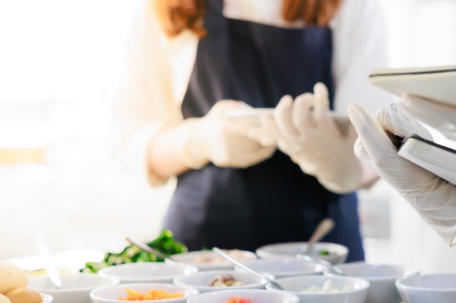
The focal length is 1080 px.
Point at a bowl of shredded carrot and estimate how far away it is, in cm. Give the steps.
Position in the image: (142, 300)
Endpoints: (90, 300), (198, 292)
Size in the image = √((198 − 90)² + (300 − 292)²) = 108 px
True size ≈ 12.4 cm
Depth = focal length × true size ÷ size in the image = 1080 × 12.4 ÷ 108 = 124.0 cm
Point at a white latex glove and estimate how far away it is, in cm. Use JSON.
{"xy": [408, 174], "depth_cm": 113.6}
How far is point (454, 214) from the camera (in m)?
1.139
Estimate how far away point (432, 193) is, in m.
1.146
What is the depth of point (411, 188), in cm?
114.5
